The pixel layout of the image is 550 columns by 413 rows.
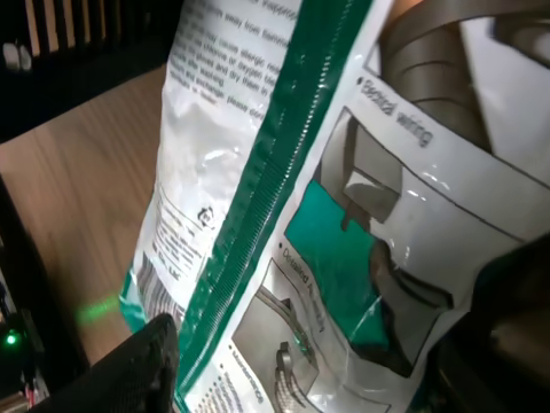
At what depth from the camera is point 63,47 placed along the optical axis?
0.093 metres

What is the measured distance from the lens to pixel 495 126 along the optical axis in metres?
0.063

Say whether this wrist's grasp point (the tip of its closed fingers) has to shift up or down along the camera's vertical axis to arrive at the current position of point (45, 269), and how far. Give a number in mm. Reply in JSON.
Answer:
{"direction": "down", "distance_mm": 24}

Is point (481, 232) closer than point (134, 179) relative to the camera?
Yes

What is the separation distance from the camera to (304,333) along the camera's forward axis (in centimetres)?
10.3

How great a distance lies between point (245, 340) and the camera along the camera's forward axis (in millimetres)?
123

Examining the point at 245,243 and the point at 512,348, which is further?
the point at 245,243

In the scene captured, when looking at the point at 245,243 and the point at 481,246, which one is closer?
the point at 481,246

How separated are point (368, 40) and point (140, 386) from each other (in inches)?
3.30

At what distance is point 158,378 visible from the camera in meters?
0.083

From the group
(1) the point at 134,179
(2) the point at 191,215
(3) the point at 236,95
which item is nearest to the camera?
(3) the point at 236,95

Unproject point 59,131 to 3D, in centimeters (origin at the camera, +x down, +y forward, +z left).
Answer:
(-5.3, 26.5, 15.2)

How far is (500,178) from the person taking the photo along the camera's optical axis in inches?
2.53

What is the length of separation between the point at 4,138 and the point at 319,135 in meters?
0.074

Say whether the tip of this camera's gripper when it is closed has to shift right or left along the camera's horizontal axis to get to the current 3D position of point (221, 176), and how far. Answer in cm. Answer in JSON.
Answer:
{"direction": "left", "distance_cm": 2.0}

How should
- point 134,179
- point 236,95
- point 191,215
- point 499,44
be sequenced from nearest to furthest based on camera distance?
point 499,44
point 236,95
point 191,215
point 134,179

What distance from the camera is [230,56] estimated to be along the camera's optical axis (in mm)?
108

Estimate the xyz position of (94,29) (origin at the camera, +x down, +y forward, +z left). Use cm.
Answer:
(-4.7, 9.9, 4.8)

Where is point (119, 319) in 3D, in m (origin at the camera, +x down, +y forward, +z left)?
(0.073, 0.243, 0.100)

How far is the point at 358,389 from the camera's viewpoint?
0.304ft

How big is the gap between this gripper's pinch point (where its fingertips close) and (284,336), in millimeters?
15

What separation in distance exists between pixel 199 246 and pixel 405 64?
0.090m

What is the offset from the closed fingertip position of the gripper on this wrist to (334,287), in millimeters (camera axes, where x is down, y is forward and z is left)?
(-14, -3, -12)

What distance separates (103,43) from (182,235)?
0.221 feet

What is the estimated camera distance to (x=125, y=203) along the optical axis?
207 millimetres

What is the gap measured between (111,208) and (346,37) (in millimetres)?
183
